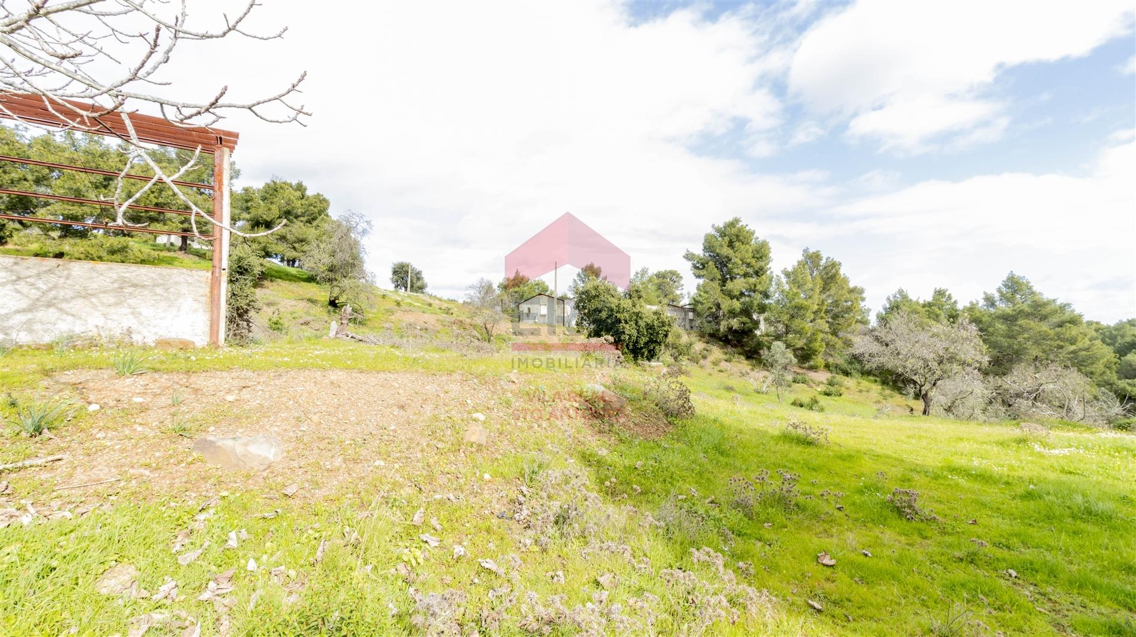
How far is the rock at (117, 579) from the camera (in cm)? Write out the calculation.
Endpoints: (95, 588), (139, 573)
Real size ≈ 33.5 cm
Apparent size = √((139 − 95)² + (588 − 573)²) = 46 px
Focal length ≈ 390 px
Distance = focal length × real size / apparent size = 390 × 33.5 / 46 = 284.0 cm
